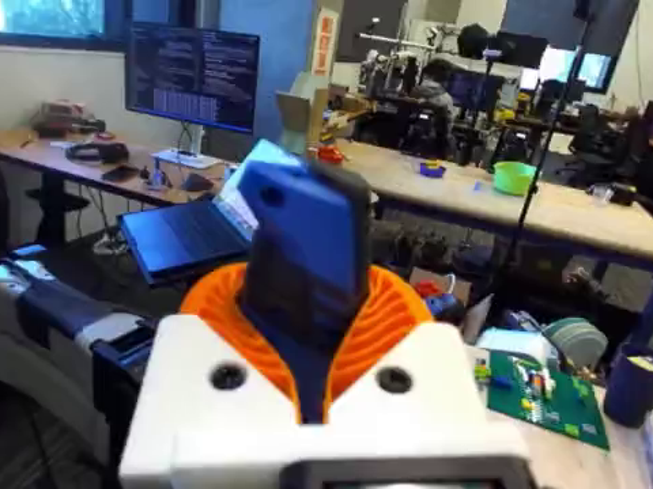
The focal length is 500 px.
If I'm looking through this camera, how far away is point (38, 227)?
Roughly 194.2 cm
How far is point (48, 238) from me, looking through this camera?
Roughly 187.9 cm
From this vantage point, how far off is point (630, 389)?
Roughly 70.9 cm
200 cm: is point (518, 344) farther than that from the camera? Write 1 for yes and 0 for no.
0
